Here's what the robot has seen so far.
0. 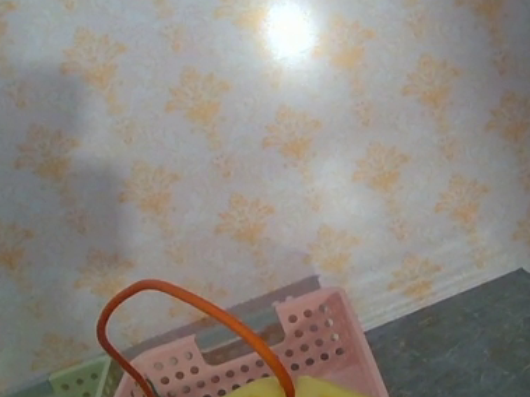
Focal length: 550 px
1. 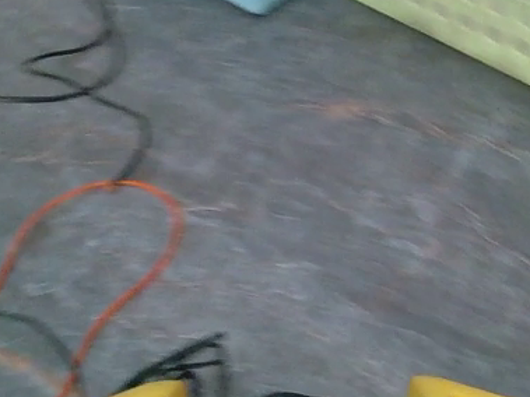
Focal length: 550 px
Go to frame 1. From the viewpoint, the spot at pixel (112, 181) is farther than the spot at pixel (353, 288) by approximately 2.2 inches.
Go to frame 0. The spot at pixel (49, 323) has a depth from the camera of 21.0 inches.
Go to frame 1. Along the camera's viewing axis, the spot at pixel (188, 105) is 11.1 inches out.
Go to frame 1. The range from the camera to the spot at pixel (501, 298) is 7.6 inches.
